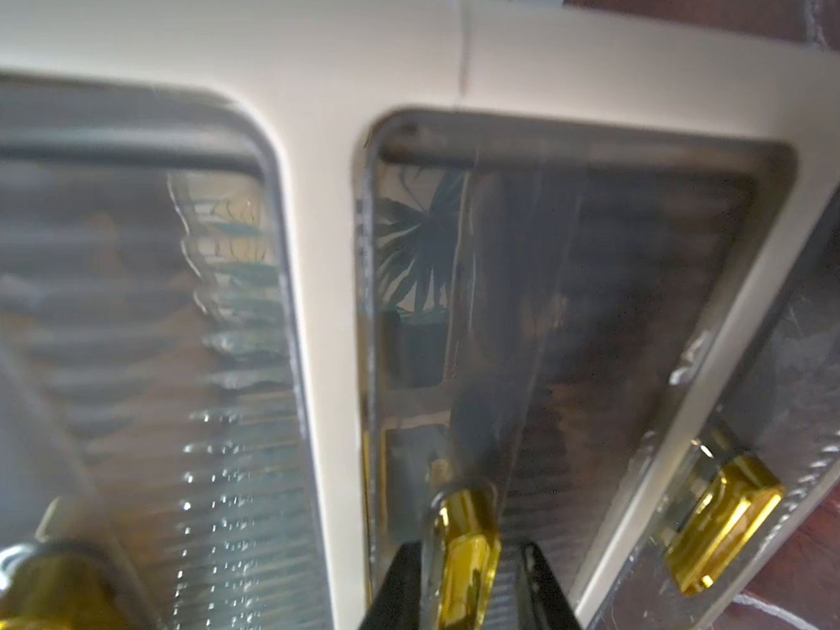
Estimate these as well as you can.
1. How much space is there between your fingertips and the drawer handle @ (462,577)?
Around 8 millimetres, I'd say.
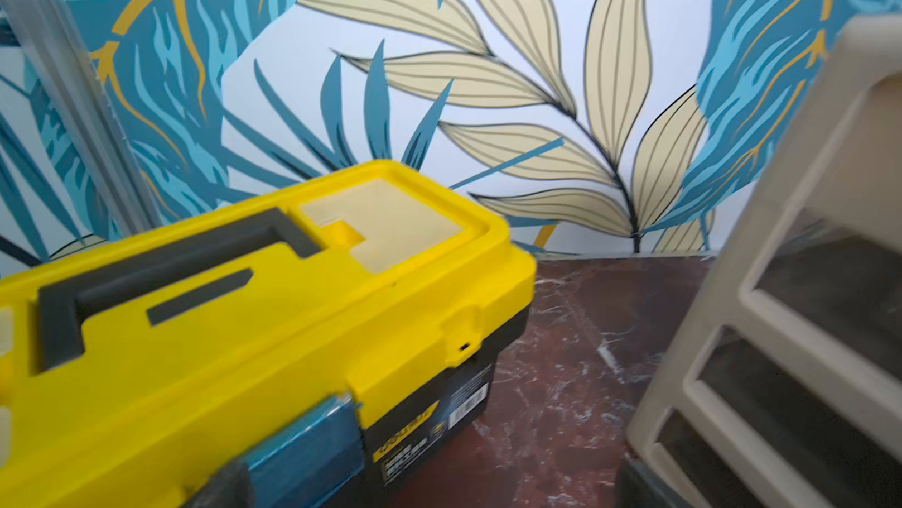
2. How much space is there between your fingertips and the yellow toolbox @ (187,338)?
Around 127 millimetres, I'd say.
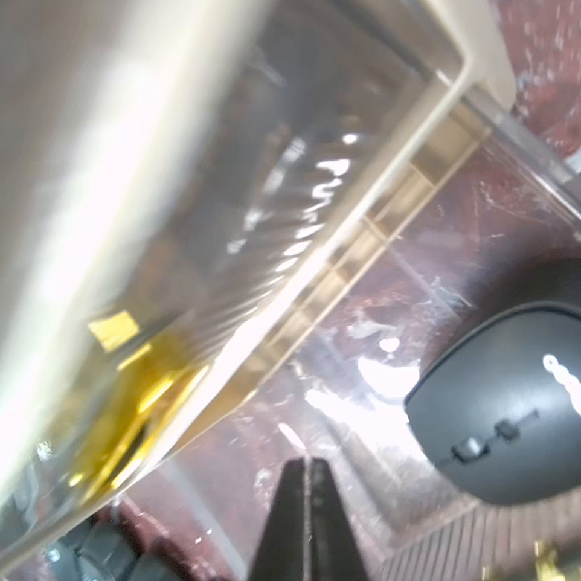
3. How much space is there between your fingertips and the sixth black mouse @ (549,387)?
Around 82 millimetres, I'd say.
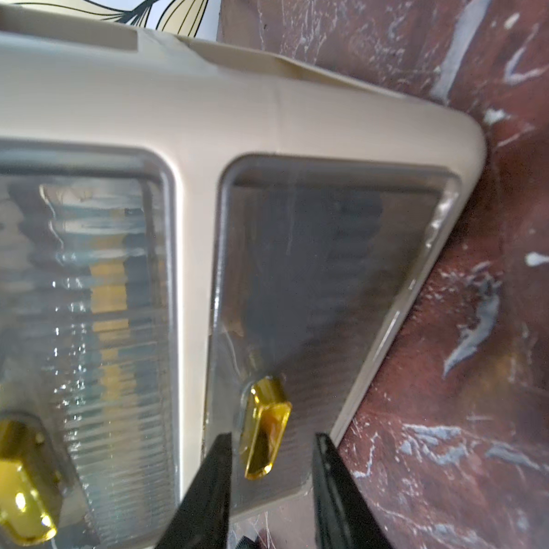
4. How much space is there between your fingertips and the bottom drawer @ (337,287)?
Around 51 millimetres, I'd say.
